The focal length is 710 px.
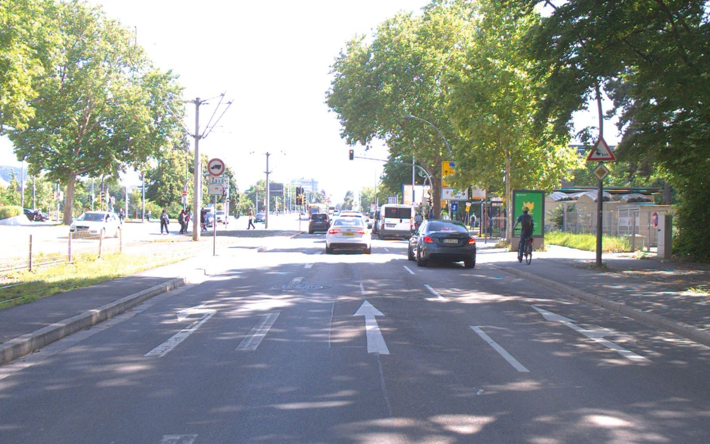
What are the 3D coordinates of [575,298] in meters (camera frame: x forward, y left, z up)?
(13.90, -4.35, -1.44)

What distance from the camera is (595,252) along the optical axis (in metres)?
27.6

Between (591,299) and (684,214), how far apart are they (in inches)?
413

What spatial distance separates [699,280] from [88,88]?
50858 mm

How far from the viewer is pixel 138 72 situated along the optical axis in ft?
199

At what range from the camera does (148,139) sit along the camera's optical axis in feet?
198

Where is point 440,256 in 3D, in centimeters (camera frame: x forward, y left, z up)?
(2141, -260, -100)

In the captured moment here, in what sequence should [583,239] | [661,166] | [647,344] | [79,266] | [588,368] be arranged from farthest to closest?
[583,239], [661,166], [79,266], [647,344], [588,368]

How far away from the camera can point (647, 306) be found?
38.9ft

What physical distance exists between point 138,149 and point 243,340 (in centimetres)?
5453

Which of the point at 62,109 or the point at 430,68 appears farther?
the point at 62,109

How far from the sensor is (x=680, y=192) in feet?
82.6

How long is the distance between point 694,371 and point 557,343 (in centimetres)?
182

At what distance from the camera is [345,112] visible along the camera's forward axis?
5187 cm

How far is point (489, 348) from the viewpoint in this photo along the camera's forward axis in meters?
8.27

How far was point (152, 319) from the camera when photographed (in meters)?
10.7

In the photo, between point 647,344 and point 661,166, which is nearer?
point 647,344

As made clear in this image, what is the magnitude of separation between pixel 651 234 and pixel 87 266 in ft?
68.6

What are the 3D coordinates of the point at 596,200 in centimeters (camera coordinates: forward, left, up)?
(4237, -1449, 122)

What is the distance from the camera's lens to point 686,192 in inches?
964

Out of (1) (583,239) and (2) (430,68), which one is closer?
(1) (583,239)

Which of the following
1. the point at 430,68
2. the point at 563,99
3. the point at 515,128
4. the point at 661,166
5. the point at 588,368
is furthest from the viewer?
the point at 430,68

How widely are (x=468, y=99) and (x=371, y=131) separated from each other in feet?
76.4
